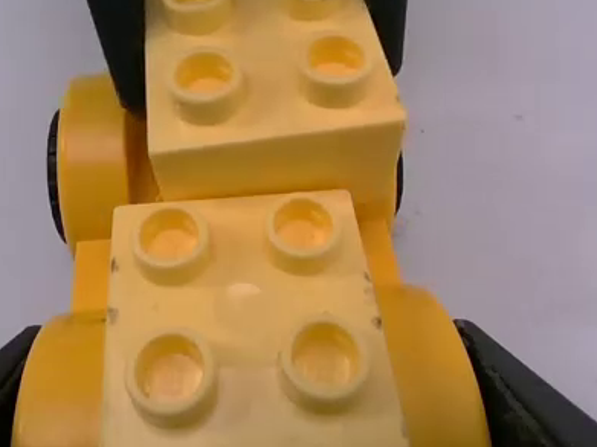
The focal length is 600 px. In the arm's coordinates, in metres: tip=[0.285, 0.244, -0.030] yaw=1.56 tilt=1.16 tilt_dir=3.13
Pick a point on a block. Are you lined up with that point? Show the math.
Block: pixel (249, 388)
Spot straight below the gripper: (247, 359)
Offset right in the image ≈ 0.000 m
Offset up in the image ≈ -0.014 m
Image right, in the arm's axes = (cos(yaw), sin(yaw)) = (cos(1.56), sin(1.56)) = (0.011, 1.000)
Image up, in the arm's axes = (-sin(yaw), cos(yaw)) = (-1.000, 0.011)
Move = offset right × image right + offset up × image up = 0.000 × (0.011, 1.000) + (-0.014) × (-1.000, 0.011) = (0.014, 0.000) m
Goal = tip + move = (0.285, 0.244) + (0.014, 0.000) = (0.299, 0.244) m
Distance to move = √(0.014² + 0.000²) = 0.014 m
Lined up (within 0.02 m)? 0.014 < 0.02, so yes
